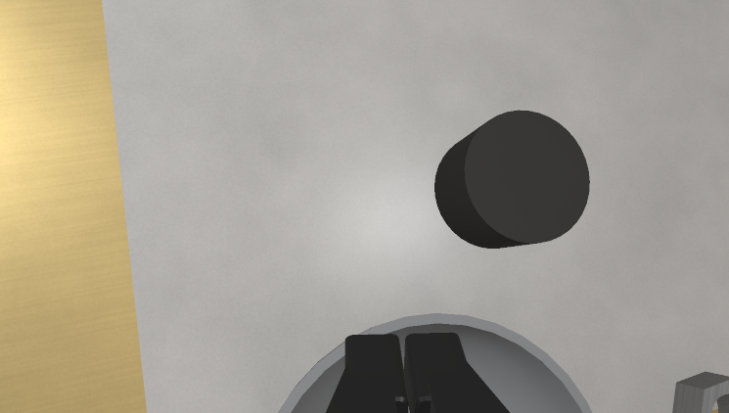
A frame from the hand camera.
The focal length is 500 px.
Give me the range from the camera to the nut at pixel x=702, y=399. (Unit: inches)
7.6
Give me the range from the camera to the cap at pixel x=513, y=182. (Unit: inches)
6.7
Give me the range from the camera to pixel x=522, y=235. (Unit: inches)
6.6
